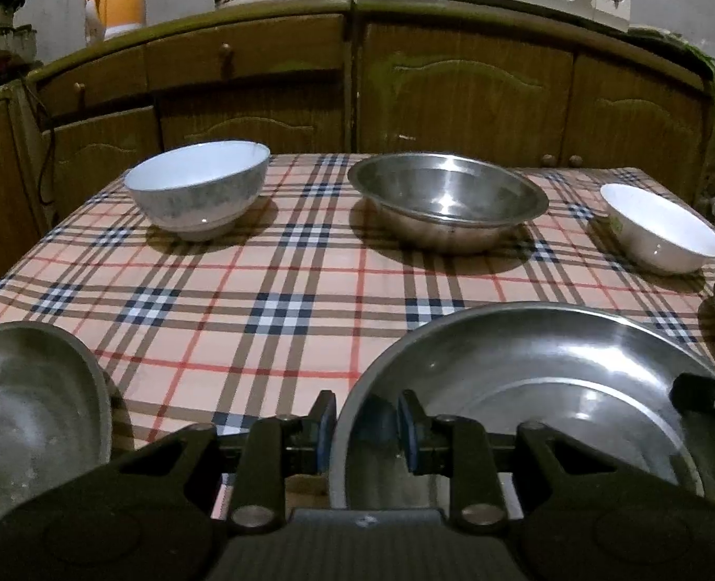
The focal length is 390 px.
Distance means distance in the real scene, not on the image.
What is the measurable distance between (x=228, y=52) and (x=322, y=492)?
67.1 cm

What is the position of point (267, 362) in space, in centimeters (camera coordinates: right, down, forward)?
(-5.2, 4.1, 21.8)

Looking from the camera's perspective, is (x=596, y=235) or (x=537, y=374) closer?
(x=537, y=374)

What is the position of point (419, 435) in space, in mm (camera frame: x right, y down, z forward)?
(18, 42, 107)

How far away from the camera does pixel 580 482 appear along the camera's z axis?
0.200ft

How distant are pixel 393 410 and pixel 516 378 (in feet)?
0.251

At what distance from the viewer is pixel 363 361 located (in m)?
0.217

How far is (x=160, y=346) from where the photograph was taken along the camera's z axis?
22.4 centimetres

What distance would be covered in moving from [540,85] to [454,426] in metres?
0.674

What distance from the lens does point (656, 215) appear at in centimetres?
34.9

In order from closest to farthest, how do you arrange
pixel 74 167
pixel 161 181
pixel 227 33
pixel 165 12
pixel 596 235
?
1. pixel 161 181
2. pixel 596 235
3. pixel 227 33
4. pixel 74 167
5. pixel 165 12

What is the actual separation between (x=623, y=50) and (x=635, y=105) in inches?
4.43

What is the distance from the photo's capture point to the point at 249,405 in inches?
7.60

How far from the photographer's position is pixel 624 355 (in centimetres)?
18.8

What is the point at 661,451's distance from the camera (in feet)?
0.487

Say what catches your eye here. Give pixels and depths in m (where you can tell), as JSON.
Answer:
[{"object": "white bowl", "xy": [658, 230]}, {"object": "blue-grey bowl", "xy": [197, 189], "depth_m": 0.263}, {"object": "big steel plate", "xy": [553, 388], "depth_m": 0.191}, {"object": "steel bowl", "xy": [450, 199], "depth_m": 0.370}, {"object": "checked tablecloth", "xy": [287, 288], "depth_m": 0.272}]

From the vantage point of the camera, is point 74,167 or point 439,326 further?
point 74,167

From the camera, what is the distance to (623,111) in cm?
55.3
